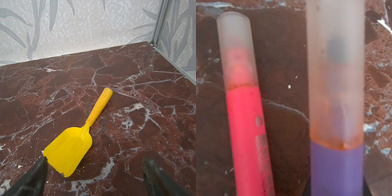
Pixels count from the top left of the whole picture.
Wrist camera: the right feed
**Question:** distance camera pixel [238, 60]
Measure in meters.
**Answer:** roughly 0.101 m

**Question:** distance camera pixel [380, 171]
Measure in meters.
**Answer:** roughly 0.113 m

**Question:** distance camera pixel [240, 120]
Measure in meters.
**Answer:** roughly 0.099 m

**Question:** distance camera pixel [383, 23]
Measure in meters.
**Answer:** roughly 0.121 m

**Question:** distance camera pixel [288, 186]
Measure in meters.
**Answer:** roughly 0.110 m

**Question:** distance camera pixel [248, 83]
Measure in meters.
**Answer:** roughly 0.101 m

